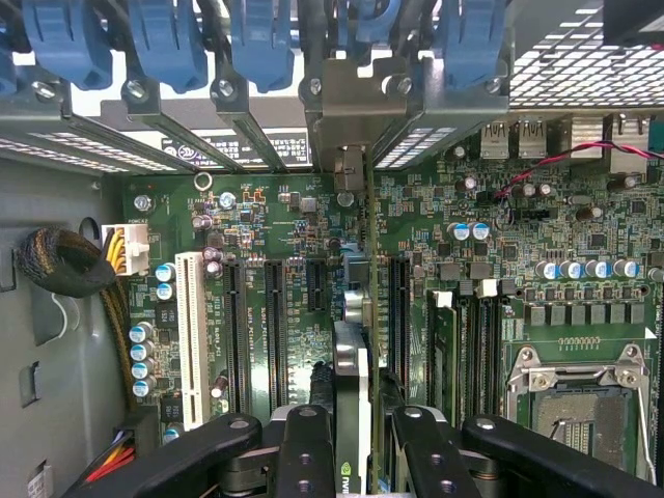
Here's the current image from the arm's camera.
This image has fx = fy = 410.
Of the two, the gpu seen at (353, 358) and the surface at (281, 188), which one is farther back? The surface at (281, 188).
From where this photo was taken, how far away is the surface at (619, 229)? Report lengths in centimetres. Approx. 20.7 cm.
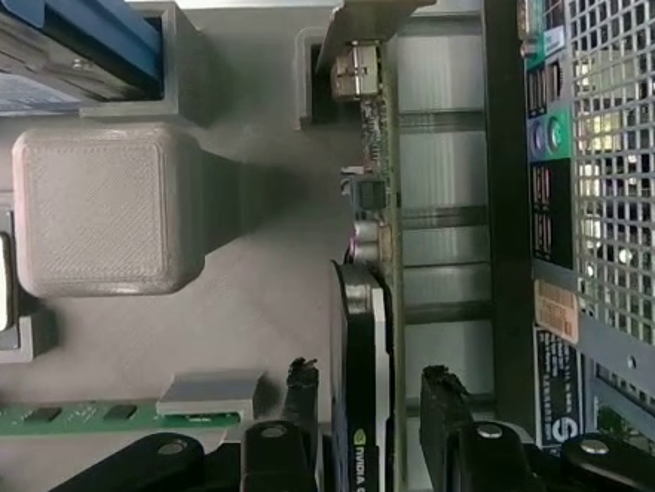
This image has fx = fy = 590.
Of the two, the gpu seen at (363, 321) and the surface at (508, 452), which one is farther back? The gpu seen at (363, 321).
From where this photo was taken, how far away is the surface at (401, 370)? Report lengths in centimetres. Approx. 17.5 cm.
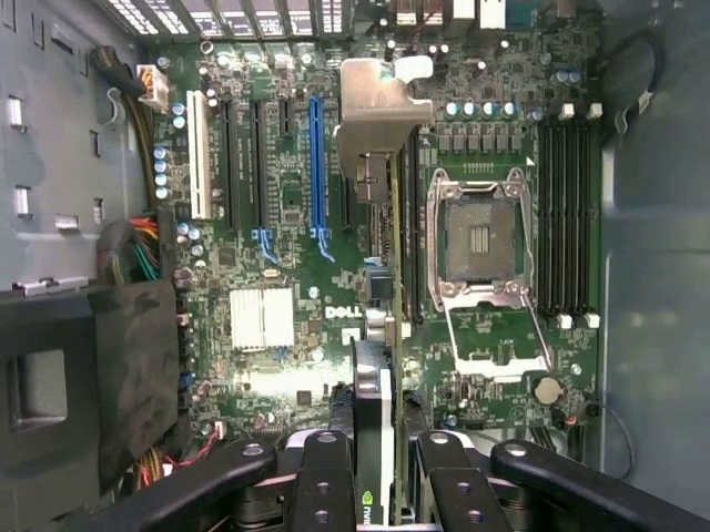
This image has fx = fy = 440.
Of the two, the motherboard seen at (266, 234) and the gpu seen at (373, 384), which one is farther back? The motherboard.
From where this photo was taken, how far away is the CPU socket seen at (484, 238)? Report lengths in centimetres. Approx. 31.6 cm.
